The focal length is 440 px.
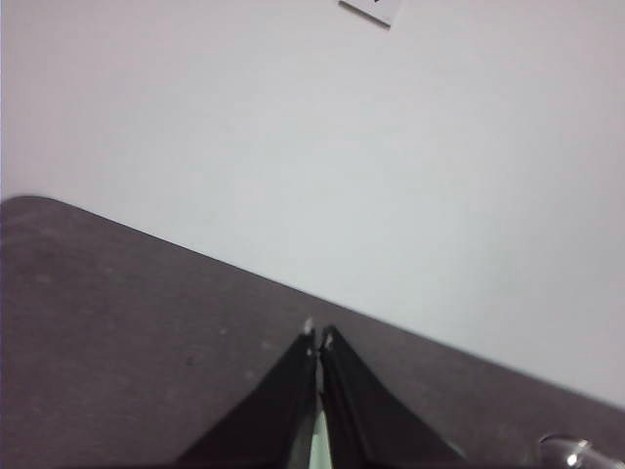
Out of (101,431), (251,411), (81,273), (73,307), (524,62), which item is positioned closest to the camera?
(251,411)

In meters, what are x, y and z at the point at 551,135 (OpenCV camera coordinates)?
(0.386, -0.167, 0.744)

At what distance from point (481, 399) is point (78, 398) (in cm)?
59.8

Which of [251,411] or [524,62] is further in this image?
[524,62]

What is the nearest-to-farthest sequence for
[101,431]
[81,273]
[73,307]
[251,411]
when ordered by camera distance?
1. [251,411]
2. [101,431]
3. [73,307]
4. [81,273]

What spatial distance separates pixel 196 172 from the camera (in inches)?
29.61

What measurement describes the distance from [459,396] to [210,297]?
1.404 feet

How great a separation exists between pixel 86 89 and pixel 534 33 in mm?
706

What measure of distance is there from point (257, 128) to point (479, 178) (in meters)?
0.387

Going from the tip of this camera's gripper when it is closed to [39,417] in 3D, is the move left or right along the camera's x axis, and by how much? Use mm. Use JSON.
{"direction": "left", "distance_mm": 258}

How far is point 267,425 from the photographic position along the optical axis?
7.6 cm

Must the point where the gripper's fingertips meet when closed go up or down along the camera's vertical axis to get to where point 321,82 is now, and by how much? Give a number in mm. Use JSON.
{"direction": "up", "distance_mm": 273}

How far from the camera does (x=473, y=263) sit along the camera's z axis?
81.9 centimetres

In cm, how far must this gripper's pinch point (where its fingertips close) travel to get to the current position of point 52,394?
42.6

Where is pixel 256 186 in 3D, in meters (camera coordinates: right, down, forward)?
(-0.110, -0.084, 0.762)

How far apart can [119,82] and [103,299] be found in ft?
1.139

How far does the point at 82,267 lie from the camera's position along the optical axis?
62.6 cm

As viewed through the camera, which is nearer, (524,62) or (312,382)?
(312,382)

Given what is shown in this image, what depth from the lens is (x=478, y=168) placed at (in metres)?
0.761

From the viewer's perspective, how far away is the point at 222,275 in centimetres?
76.2

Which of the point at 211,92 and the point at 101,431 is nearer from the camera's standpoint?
the point at 101,431

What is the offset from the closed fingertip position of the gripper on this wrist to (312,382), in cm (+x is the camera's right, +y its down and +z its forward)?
(-0.3, 0.3, -2.4)

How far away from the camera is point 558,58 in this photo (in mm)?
701

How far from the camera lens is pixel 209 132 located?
730 mm

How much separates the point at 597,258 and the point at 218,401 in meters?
0.714

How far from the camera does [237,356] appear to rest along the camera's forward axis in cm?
59.3

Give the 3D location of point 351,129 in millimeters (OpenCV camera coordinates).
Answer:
(51, -175, 734)
